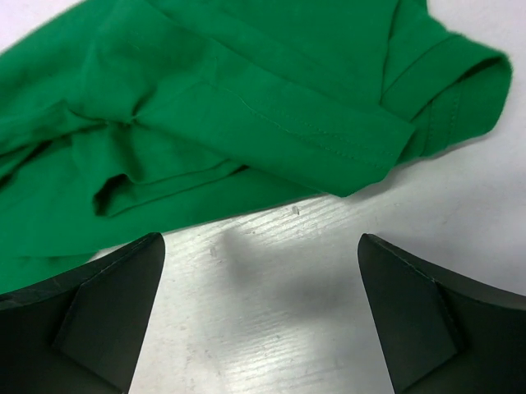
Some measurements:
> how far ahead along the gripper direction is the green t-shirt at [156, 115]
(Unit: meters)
The green t-shirt at [156, 115] is 0.070 meters ahead.
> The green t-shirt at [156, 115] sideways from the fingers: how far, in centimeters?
Approximately 5.6 centimeters to the left.
